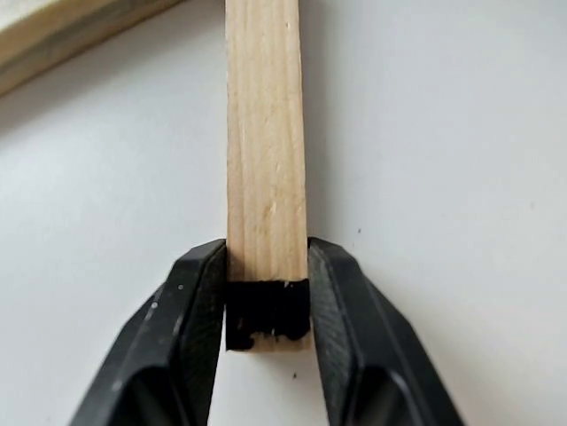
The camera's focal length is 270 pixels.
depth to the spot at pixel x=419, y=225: 4.1 inches
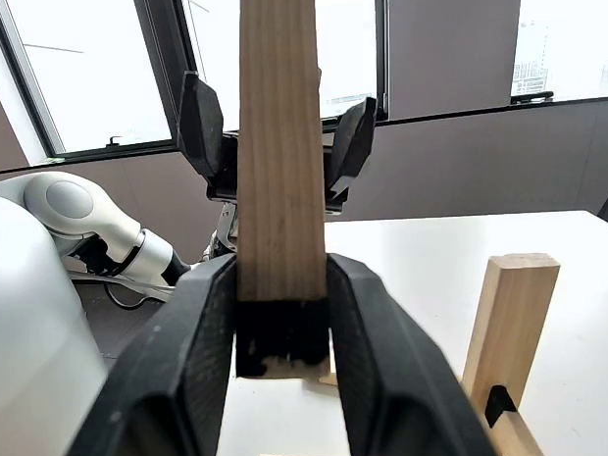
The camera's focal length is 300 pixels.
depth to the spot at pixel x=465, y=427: 1.8 inches
